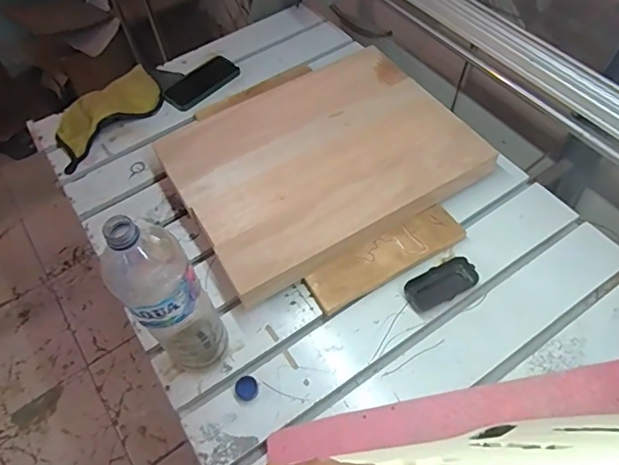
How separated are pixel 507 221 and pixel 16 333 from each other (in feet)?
5.16

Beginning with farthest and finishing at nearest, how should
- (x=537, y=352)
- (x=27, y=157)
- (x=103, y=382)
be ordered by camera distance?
1. (x=27, y=157)
2. (x=103, y=382)
3. (x=537, y=352)

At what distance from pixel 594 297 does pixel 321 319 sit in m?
0.41

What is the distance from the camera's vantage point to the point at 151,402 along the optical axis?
144.7cm

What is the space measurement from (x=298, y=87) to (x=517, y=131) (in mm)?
487

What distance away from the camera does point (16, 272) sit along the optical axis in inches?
67.70

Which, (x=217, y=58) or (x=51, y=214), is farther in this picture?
(x=51, y=214)

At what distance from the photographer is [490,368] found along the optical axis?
26.60 inches

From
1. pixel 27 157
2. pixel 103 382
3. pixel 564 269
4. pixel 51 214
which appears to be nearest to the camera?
pixel 564 269

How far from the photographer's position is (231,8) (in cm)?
190.9

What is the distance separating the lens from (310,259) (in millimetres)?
724

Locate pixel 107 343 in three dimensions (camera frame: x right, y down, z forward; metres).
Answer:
(-0.652, 0.358, 1.566)

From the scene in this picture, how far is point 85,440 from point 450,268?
4.023 ft

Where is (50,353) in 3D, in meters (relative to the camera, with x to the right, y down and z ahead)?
(-0.840, 0.392, 1.577)

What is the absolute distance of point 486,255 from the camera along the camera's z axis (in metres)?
0.77

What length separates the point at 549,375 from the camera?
0.65 m

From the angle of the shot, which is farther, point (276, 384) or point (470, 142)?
point (470, 142)

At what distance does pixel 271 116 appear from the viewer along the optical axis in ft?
2.89

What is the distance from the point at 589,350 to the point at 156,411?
1.20m

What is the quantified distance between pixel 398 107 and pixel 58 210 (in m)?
1.49

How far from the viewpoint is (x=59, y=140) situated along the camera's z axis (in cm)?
97.2

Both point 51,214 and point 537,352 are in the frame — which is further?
point 51,214

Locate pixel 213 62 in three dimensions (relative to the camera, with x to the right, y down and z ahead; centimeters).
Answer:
(-20.9, -36.9, 105.7)
